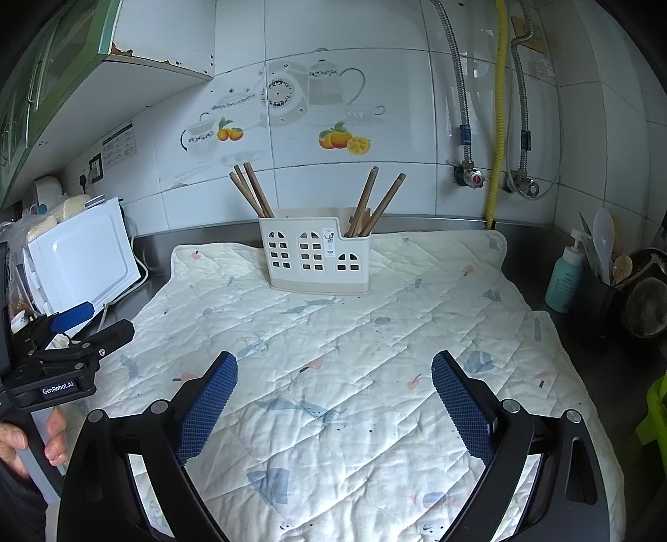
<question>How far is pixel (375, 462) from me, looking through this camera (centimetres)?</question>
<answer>19.3</answer>
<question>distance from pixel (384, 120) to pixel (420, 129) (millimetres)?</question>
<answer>72</answer>
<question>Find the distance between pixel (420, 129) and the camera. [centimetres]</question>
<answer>41.0</answer>
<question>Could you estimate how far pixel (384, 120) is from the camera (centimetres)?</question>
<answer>41.2</answer>
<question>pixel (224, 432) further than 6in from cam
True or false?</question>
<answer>True</answer>
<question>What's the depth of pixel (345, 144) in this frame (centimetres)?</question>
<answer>44.5</answer>
